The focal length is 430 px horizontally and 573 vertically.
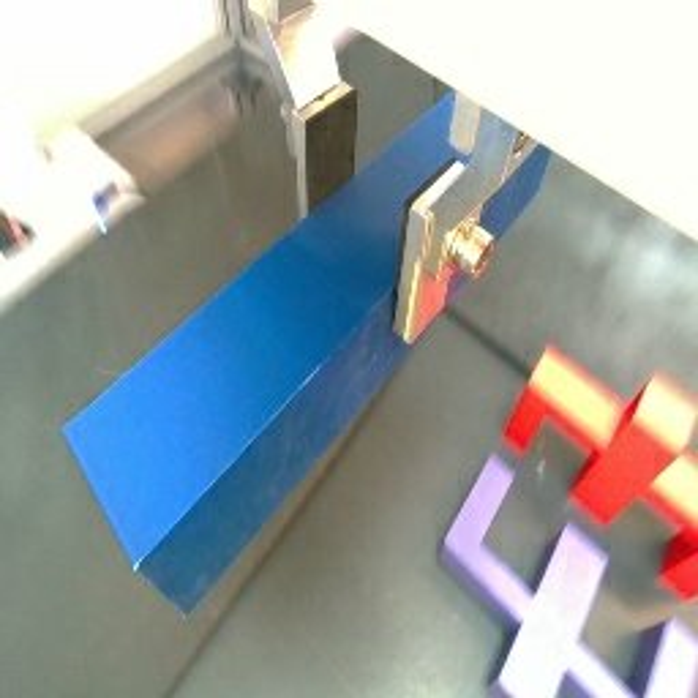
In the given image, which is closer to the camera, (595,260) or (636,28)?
(636,28)

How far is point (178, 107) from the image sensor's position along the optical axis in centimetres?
62.9

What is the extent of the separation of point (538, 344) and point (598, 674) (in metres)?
0.204

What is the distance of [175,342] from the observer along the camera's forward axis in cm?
13.2

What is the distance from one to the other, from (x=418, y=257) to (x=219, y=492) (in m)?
0.075

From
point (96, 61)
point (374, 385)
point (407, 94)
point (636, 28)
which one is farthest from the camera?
point (96, 61)

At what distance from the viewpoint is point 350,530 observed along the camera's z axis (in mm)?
340

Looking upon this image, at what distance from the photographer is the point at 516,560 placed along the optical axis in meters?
0.329

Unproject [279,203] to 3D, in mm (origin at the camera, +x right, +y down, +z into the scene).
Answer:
(-48, -87, 332)

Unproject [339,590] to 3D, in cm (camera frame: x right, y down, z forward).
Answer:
(-0.1, 13.4, 32.0)

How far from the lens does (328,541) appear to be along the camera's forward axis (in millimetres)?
337

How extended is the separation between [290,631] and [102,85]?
2.052 ft

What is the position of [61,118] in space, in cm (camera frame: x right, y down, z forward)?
(-39.2, -24.6, 59.3)

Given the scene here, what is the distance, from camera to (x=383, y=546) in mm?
335

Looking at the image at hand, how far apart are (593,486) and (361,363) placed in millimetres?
267

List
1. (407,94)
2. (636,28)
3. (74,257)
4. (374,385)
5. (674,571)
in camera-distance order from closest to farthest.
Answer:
(636,28)
(374,385)
(74,257)
(674,571)
(407,94)

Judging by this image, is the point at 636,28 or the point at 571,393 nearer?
the point at 636,28

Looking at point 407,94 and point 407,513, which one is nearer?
point 407,513

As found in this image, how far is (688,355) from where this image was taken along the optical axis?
344mm

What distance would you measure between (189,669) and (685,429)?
349 millimetres

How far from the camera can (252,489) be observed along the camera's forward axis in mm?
129

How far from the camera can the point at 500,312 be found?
1.348 ft

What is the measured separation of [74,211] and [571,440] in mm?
464
